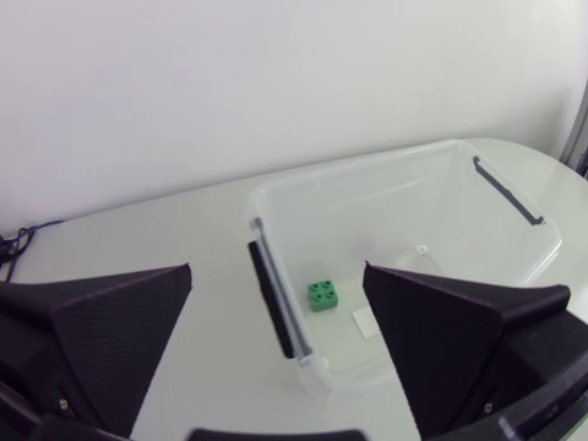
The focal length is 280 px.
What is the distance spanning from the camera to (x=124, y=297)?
0.060 m

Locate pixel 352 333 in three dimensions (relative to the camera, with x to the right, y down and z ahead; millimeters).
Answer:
(74, 142, 323)

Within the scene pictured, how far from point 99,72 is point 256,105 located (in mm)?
285

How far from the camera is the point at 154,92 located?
0.380m

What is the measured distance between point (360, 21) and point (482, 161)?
318mm

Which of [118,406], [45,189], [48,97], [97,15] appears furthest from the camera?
[45,189]

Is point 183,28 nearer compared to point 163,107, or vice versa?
point 183,28

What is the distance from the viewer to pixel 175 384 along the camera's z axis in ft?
0.902

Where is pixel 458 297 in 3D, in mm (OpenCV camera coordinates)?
(39, 18, 55)

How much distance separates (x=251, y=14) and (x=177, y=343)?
1.606 feet

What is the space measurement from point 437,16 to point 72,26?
0.678 m

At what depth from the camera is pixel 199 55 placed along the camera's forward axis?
36.4cm

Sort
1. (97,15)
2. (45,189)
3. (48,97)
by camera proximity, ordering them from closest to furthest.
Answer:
(97,15) → (48,97) → (45,189)

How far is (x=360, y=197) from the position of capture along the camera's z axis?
11.51 inches

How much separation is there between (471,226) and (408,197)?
10.1 centimetres

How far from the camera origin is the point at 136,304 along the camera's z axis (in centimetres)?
6.5

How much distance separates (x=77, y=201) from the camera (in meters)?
0.463

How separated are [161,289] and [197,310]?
0.986ft

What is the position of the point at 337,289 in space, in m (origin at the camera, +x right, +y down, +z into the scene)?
(0.060, 0.095, 0.368)

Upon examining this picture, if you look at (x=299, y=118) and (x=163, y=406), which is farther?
(x=299, y=118)

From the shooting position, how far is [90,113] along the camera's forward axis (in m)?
0.358

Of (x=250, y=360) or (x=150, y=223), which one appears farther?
(x=150, y=223)

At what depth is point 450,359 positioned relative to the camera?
0.055m
